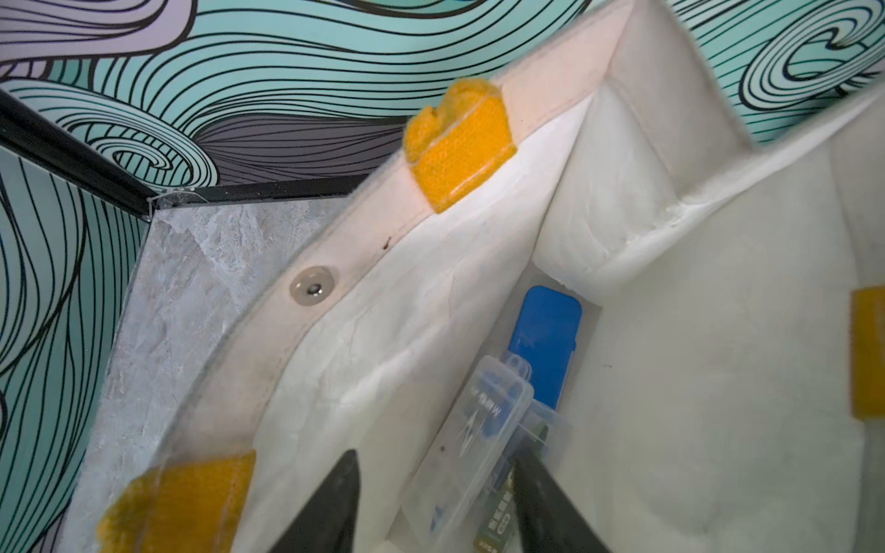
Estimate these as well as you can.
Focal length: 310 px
the blue case at [546, 335] horizontal side vs hand = Right.
the blue case at [546, 335] observed depth = 268 millimetres.
